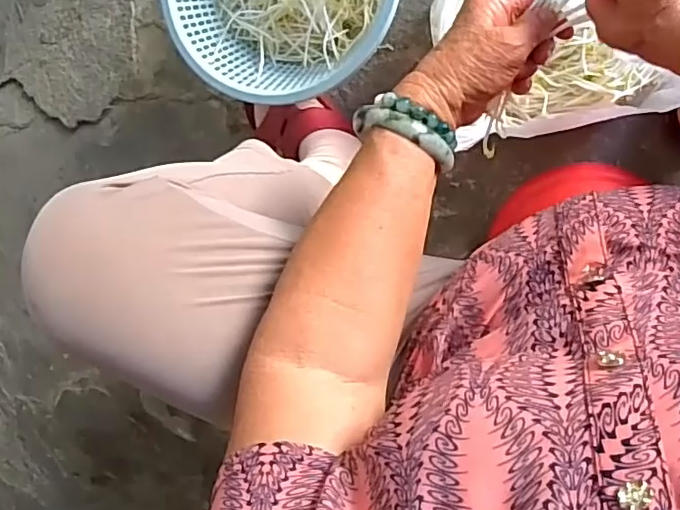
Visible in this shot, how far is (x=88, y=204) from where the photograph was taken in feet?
1.28

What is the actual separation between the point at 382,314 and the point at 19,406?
1181 mm

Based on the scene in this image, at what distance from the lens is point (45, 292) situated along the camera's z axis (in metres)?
0.38

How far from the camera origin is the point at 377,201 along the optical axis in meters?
0.37

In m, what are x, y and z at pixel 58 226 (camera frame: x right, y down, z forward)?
(-0.190, -0.010, 0.384)

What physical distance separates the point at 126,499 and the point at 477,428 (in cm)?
121.0

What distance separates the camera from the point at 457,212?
0.74 meters

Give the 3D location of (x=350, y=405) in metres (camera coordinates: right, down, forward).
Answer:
(0.003, 0.084, 0.337)

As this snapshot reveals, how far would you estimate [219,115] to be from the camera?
0.81 m

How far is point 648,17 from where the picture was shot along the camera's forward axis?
31.9cm

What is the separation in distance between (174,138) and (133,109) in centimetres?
8.3

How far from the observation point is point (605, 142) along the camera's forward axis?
63.4 cm

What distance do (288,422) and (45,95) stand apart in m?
0.82

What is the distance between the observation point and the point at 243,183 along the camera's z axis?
48.1 centimetres

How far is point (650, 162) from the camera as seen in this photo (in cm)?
63.7

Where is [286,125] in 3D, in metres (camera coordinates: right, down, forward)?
(-0.065, -0.149, 0.710)
